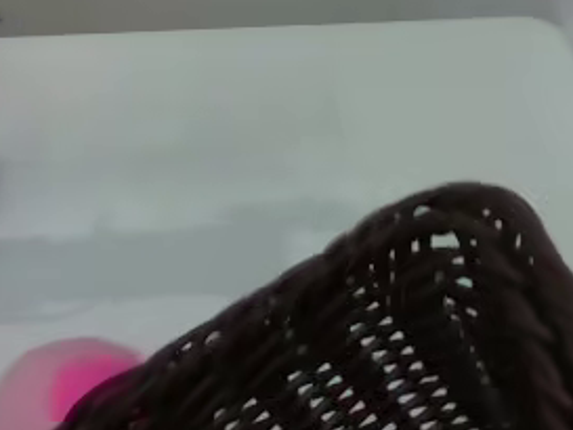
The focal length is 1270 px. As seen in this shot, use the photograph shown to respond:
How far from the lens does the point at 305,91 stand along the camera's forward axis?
804mm

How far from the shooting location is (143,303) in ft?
2.06

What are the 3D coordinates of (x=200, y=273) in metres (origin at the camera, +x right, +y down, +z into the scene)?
(-0.043, 0.030, 0.646)

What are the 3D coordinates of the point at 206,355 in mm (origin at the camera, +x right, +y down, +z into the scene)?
(-25, 44, 402)

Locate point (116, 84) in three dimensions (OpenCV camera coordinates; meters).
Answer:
(-0.107, -0.083, 0.819)

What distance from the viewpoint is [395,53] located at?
33.36 inches

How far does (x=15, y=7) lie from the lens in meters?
1.21

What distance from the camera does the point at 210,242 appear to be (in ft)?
2.19

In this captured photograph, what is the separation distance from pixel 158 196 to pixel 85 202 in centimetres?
3.9

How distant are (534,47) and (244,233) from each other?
0.29 meters

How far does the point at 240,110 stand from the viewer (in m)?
0.79

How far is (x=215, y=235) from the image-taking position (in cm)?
67.2

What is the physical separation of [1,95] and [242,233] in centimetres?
22.0

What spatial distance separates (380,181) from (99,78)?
0.715 ft

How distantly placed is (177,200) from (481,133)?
187 millimetres

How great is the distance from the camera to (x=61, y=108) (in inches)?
31.25

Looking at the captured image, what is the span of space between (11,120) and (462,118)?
27.2 cm

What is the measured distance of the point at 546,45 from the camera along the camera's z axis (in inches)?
33.49
